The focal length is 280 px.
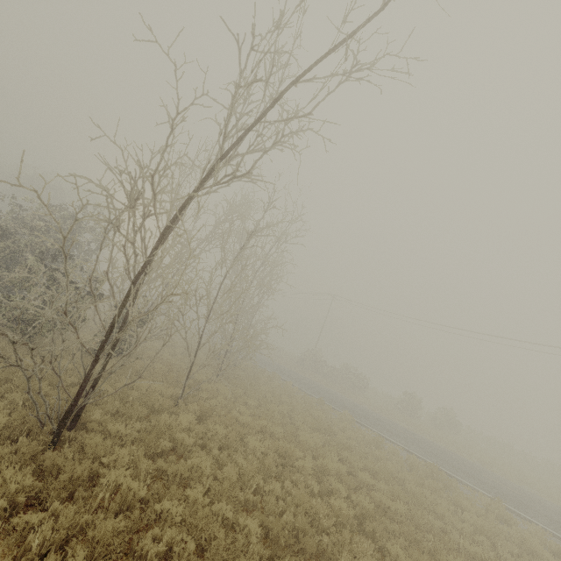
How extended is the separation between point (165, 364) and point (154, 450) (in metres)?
8.48

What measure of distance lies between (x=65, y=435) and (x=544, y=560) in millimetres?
14362

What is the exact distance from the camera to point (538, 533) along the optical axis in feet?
34.1

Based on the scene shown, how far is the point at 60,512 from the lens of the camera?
4.42 meters

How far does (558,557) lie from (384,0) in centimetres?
1723

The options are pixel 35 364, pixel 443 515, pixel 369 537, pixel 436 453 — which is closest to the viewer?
pixel 35 364

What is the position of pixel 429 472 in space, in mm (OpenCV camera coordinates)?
(7051, 9078, 13234)

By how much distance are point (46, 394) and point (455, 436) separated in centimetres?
3249

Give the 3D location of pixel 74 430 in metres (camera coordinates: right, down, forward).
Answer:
(-5.12, 3.75, 6.99)

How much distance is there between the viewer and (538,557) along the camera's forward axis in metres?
8.81

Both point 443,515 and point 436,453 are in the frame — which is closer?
point 443,515

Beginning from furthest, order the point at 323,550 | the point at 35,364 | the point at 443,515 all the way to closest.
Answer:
the point at 443,515, the point at 323,550, the point at 35,364

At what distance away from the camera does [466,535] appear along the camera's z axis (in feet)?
28.2

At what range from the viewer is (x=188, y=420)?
8.95 metres

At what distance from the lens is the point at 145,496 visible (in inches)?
217

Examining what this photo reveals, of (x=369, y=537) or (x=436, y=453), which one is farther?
(x=436, y=453)

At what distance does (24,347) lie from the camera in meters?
10.5

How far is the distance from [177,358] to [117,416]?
31.5 feet

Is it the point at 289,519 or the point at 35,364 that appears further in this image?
the point at 289,519

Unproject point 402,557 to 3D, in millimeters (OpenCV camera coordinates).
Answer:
(2696, 6116, 6184)
